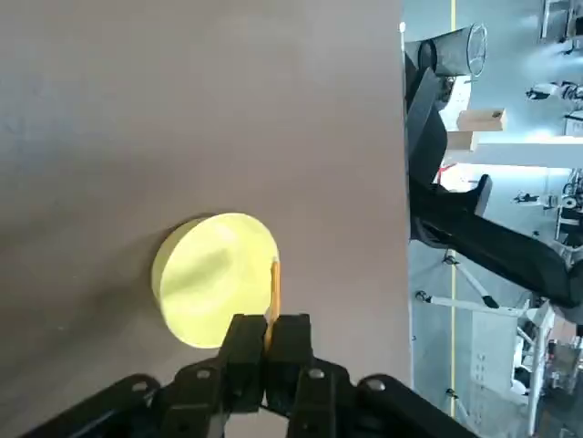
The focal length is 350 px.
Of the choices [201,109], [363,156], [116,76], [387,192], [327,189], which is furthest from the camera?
[387,192]

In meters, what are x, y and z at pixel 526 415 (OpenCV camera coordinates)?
(1.373, 1.137, 2.063)

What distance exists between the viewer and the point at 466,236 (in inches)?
34.22

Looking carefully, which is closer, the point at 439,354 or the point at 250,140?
the point at 250,140

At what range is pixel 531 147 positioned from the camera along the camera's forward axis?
1753mm

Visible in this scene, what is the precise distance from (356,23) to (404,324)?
0.505 metres

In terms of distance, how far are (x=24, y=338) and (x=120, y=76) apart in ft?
0.656

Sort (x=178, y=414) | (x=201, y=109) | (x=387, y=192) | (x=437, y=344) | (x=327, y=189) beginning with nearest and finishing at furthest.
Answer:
(x=178, y=414), (x=201, y=109), (x=327, y=189), (x=387, y=192), (x=437, y=344)

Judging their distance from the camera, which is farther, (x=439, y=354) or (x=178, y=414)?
(x=439, y=354)

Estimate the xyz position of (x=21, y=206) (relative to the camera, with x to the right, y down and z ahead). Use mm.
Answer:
(-181, -11, 231)

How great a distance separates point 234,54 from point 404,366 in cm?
62.4

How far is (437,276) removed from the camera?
252.5cm

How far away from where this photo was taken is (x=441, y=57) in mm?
1809

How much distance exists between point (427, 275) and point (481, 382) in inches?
31.39

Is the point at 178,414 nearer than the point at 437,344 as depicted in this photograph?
Yes

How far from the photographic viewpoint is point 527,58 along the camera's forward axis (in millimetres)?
3074

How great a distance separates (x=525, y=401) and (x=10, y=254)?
280.8 centimetres

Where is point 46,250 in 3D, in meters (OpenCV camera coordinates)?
(-0.174, 0.019, 0.245)

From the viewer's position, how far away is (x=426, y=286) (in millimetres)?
2437

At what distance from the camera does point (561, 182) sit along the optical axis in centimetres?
439.2

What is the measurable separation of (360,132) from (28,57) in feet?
1.176

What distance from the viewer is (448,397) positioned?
3.012 metres

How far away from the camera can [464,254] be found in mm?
985
